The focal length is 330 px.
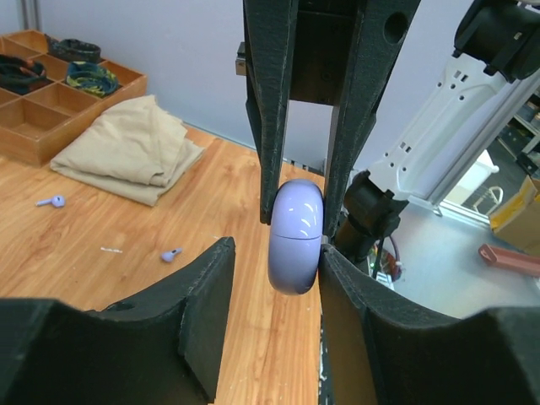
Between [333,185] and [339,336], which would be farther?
[333,185]

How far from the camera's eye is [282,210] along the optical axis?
0.12 meters

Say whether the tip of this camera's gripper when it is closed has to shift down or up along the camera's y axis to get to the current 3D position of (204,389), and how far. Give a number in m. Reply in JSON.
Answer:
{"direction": "down", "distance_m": 0.034}

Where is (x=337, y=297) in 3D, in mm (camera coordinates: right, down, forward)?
(18, 26, 94)

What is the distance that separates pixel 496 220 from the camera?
82.4 cm

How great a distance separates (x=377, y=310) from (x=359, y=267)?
50.5cm

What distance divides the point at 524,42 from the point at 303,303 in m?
0.41

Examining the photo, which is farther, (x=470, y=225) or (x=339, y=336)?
(x=470, y=225)

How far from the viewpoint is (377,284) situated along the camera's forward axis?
0.311 feet

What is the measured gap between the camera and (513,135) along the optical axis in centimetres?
393.6

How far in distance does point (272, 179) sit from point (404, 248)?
0.59 meters

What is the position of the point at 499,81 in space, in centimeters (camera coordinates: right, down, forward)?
(26.3, -14.5, 38.1)

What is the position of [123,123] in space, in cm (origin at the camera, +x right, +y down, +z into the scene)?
(-26.7, -14.4, 57.6)

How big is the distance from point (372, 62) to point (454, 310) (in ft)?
1.86

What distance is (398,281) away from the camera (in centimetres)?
57.1

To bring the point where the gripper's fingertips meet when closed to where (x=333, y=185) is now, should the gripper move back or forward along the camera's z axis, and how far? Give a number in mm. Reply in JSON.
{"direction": "back", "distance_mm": 18}

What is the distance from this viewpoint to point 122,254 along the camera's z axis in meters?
0.42

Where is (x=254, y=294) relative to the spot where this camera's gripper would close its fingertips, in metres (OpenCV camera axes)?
(-0.028, 0.102, 0.299)

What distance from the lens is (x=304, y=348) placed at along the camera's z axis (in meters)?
0.41

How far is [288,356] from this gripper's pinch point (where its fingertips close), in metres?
0.30

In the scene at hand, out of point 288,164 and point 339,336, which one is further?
point 288,164

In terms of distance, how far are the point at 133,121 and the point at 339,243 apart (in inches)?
16.46

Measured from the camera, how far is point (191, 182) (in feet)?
1.91

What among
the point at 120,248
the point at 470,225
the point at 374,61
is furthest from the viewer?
the point at 470,225

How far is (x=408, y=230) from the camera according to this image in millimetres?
707

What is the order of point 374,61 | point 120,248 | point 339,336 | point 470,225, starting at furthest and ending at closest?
point 470,225
point 120,248
point 374,61
point 339,336

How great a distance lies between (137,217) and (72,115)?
0.702 feet
